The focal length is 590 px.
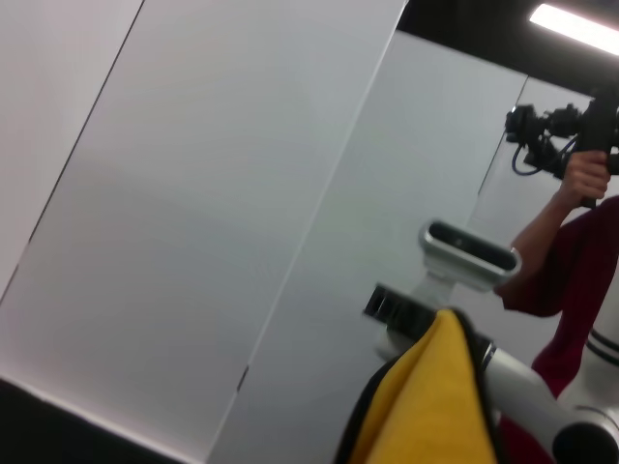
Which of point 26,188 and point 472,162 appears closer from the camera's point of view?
point 26,188

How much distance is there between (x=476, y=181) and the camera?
117.3 cm

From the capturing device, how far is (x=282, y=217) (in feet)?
3.034

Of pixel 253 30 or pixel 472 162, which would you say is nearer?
pixel 253 30

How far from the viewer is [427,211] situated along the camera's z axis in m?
1.154

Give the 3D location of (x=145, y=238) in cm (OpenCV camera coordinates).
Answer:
(-23.9, 0.6, 89.5)

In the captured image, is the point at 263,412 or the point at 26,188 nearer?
the point at 26,188

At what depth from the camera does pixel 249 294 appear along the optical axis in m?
0.916

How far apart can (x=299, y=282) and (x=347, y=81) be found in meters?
0.361

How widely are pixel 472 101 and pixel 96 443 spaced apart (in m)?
0.937

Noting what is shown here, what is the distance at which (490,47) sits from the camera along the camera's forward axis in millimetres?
2297

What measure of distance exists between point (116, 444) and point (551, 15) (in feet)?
6.003

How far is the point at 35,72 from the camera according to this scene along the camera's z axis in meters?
0.728

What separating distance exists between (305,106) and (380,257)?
323mm

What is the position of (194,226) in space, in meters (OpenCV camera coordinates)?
(-0.166, -0.012, 0.904)

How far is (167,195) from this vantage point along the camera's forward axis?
0.900 metres

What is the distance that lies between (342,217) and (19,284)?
1.784ft

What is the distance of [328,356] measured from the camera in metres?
1.053

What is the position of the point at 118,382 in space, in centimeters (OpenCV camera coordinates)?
(-27.7, 22.2, 89.0)

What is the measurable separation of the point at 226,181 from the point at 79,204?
22.0cm

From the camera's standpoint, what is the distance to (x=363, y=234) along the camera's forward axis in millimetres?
1087
